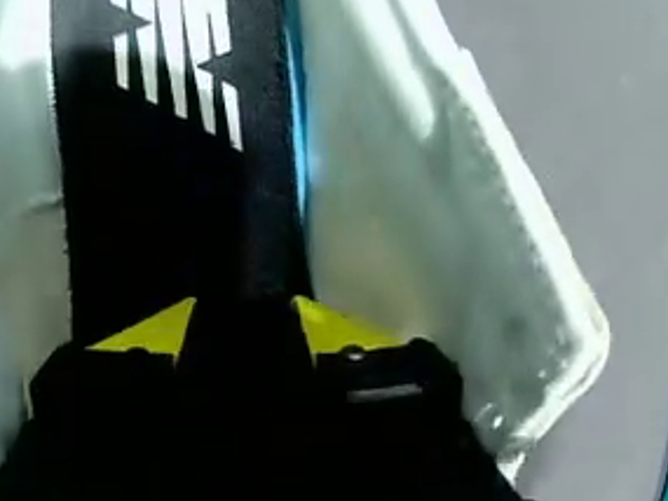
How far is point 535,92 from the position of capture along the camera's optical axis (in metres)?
0.18

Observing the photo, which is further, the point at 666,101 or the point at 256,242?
the point at 666,101

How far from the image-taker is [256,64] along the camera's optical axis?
102 mm

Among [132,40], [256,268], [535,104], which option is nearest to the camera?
[132,40]

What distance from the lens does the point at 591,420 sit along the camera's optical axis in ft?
0.78

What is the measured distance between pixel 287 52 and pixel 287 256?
47 mm

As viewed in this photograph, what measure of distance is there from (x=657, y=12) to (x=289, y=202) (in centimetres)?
24.5

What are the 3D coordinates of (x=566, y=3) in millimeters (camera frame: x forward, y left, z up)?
(186, -109, 101)

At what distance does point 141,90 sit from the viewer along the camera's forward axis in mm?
99

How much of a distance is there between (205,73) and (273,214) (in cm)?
3.5

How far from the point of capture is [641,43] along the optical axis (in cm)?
20.9

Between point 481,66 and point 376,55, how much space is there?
0.12 m

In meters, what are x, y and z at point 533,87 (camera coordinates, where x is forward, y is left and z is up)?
(0.184, -0.083, 0.061)

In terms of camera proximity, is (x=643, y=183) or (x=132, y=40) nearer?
(x=132, y=40)

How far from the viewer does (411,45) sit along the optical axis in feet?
0.22

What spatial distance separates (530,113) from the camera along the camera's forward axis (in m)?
0.18

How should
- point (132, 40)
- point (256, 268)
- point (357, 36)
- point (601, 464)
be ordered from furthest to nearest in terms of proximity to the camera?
point (601, 464) → point (256, 268) → point (132, 40) → point (357, 36)

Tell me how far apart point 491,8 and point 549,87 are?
4.2cm

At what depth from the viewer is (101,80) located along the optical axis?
9.7 centimetres

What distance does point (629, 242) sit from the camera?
0.22m

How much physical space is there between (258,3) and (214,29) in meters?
0.01

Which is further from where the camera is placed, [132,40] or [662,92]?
[662,92]

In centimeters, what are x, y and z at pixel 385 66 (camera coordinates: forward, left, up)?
(7.1, -0.8, 2.7)
